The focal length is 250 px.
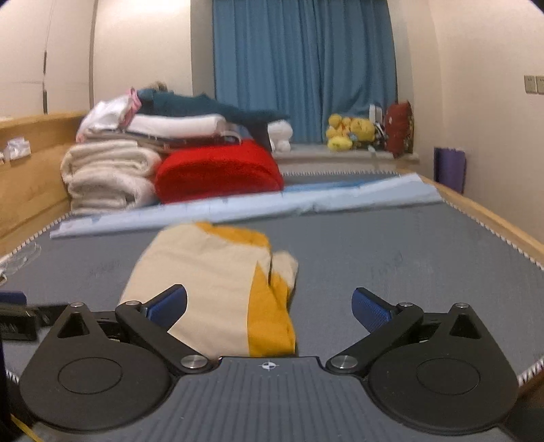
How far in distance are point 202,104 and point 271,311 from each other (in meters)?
1.112

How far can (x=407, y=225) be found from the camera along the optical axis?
0.780m

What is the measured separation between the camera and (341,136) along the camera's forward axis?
5.116ft

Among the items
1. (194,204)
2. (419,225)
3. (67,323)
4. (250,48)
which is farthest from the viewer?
(250,48)

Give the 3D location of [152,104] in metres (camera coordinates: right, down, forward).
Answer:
(-0.610, -0.645, 1.104)

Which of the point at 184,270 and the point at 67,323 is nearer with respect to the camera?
the point at 67,323

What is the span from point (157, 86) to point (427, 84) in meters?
1.709

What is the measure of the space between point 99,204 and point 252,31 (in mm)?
1864

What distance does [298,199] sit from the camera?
3.231ft

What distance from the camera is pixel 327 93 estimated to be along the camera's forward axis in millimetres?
1933

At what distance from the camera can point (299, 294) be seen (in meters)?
0.507

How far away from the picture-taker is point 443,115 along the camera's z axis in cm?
129.9

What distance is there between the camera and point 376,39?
169.3 centimetres

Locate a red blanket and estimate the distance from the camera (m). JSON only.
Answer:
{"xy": [218, 173], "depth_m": 1.022}

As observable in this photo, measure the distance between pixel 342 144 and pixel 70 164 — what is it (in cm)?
161.3

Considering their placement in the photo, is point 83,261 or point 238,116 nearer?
point 83,261

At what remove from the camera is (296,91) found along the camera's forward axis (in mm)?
1940

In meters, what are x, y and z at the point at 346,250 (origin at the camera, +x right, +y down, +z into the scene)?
(0.204, 0.059, 0.663)

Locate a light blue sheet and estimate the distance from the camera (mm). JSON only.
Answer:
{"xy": [306, 201], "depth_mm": 970}
